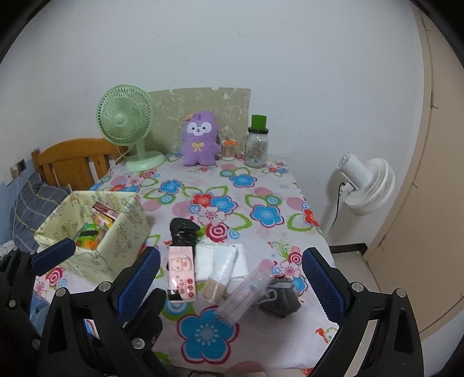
Could you tell me whether the purple plush located at (200, 139) would fit into a gap 2.4 inches wide?
A) No B) Yes
A
How distant is the yellow fabric box located at (122, 246) from the folded white cloth located at (204, 261)?
A) 5 inches B) 9 inches
A
Which of these is closer to the viewer: the purple plush located at (200, 139) or the yellow fabric box located at (122, 246)?
A) the yellow fabric box B) the purple plush
A
